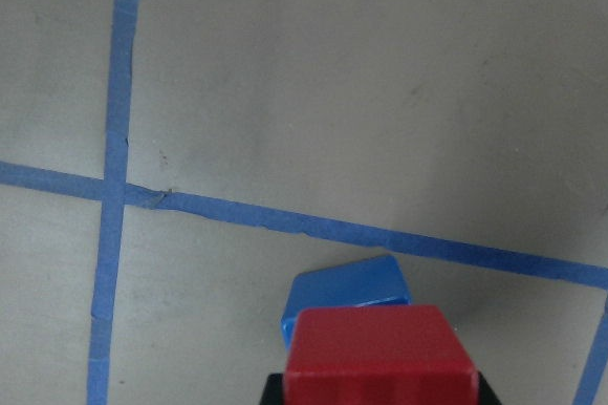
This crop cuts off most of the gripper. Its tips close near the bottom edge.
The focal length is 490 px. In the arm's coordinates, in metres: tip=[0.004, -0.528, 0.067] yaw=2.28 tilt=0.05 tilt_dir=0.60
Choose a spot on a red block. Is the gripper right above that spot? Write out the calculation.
Red block: pixel (381, 379)
Spot straight below the gripper: (373, 398)
Error right in the image ≈ 0.001 m
Error up in the image ≈ 0.019 m
Image right, in the arm's axes = (cos(yaw), sin(yaw)) = (cos(2.28), sin(2.28)) = (-0.651, 0.759)
Image up, in the arm's axes = (-sin(yaw), cos(yaw)) = (-0.759, -0.651)
Move = error right · image right + error up · image up = 0.001 · (-0.651, 0.759) + 0.019 · (-0.759, -0.651) = (-0.015, -0.012) m
Target = tip + move = (0.004, -0.528) + (-0.015, -0.012) = (-0.011, -0.540) m
Length of the move = √((-0.015)² + (-0.012)²) = 0.019 m
Lined up (within 0.02 m)? 0.019 < 0.02, so yes
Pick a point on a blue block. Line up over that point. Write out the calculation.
Blue block: pixel (373, 280)
Spot straight below the gripper: (373, 398)
Error right in the image ≈ 0.003 m
Error up in the image ≈ 0.029 m
Image right, in the arm's axes = (cos(yaw), sin(yaw)) = (cos(2.28), sin(2.28)) = (-0.651, 0.759)
Image up, in the arm's axes = (-sin(yaw), cos(yaw)) = (-0.759, -0.651)
Move = error right · image right + error up · image up = 0.003 · (-0.651, 0.759) + 0.029 · (-0.759, -0.651) = (-0.024, -0.017) m
Target = tip + move = (0.004, -0.528) + (-0.024, -0.017) = (-0.020, -0.545) m
Length of the move = √((-0.024)² + (-0.017)²) = 0.029 m
Lined up already (within 0.02 m)? 0.029 ≥ 0.02, so no
